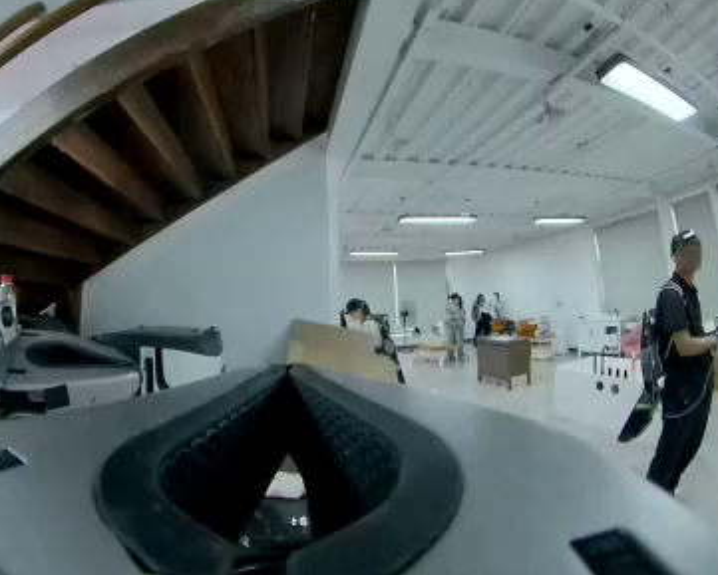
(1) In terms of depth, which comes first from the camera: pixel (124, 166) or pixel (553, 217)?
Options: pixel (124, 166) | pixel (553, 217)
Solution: pixel (124, 166)
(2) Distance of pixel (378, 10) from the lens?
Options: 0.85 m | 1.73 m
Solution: 0.85 m
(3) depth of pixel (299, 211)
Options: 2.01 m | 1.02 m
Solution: 2.01 m
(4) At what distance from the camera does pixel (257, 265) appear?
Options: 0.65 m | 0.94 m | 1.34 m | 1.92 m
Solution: 1.92 m
